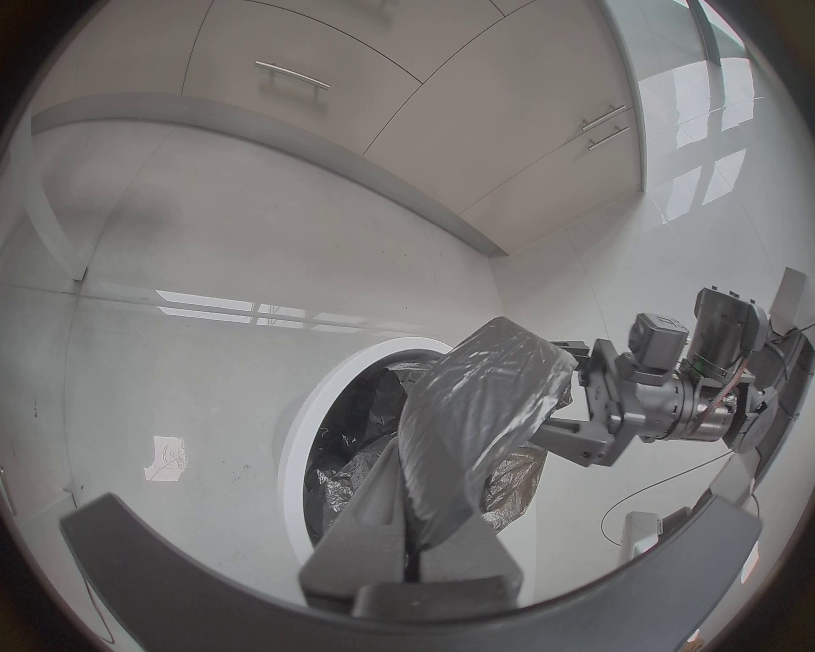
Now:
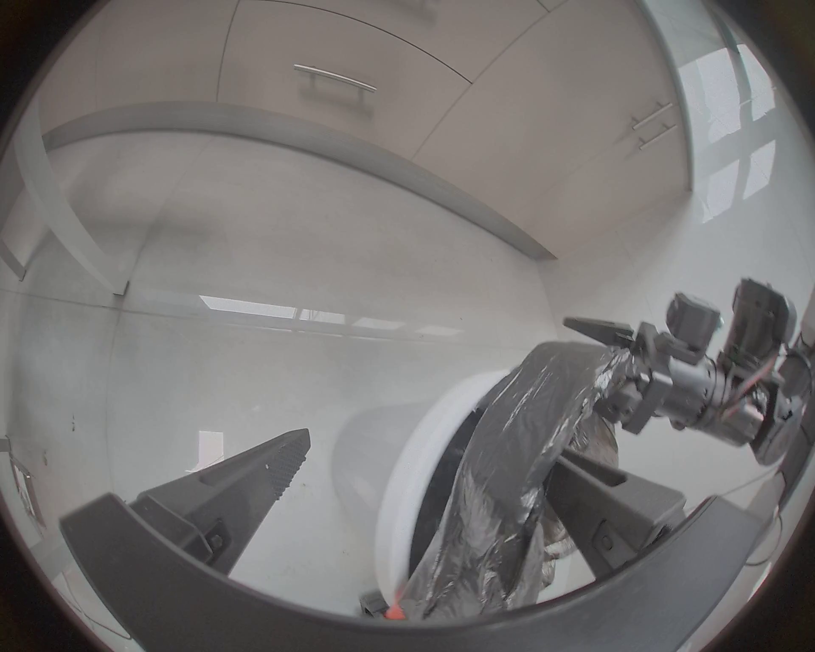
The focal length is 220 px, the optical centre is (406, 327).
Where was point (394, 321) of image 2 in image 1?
[342, 312]
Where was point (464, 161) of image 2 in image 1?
[415, 160]
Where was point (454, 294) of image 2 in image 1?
[403, 287]
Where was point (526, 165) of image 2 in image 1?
[475, 164]
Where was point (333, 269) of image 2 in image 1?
[282, 262]
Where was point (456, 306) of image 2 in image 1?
[406, 299]
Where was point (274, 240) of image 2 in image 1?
[225, 234]
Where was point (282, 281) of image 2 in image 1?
[232, 273]
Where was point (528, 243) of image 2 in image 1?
[480, 240]
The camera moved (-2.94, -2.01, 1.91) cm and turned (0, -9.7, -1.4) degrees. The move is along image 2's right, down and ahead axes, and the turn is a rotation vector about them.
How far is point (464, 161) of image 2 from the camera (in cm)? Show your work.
In image 1: (415, 160)
Lens distortion: too large to triangulate
Estimated depth: about 45.0 cm
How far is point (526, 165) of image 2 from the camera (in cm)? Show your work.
In image 1: (475, 164)
Lens distortion: too large to triangulate
Estimated depth: about 44.4 cm
